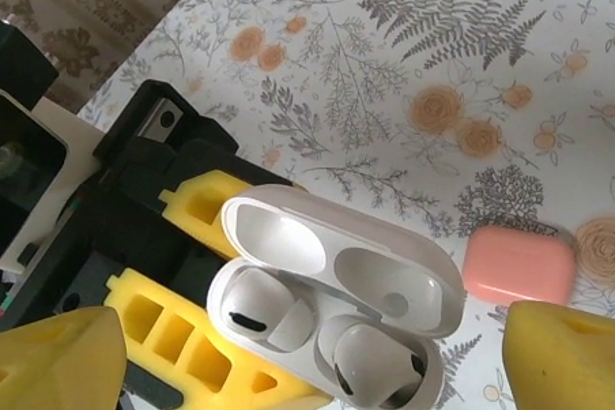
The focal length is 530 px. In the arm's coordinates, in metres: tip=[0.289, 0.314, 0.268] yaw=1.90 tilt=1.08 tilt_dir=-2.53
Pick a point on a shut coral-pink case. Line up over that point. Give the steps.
Shut coral-pink case: at (520, 264)
Spot straight below the gripper: (369, 351)
Offset right in the image ≈ 0.015 m
Offset up in the image ≈ 0.074 m
Image right, in the arm's axes = (cos(yaw), sin(yaw)) = (cos(1.90), sin(1.90)) = (-0.323, 0.946)
Image up, in the arm's axes = (-sin(yaw), cos(yaw)) = (-0.946, -0.323)
Move = offset right × image right + offset up × image up = 0.015 × (-0.323, 0.946) + 0.074 × (-0.946, -0.323) = (-0.075, -0.010) m
New position = tip + move = (0.289, 0.314) + (-0.075, -0.010) = (0.214, 0.304) m
Distance to move = √((-0.075)² + (-0.010)²) = 0.076 m
Lined up before the move (within 0.02 m)? 0.076 ≥ 0.02, so no
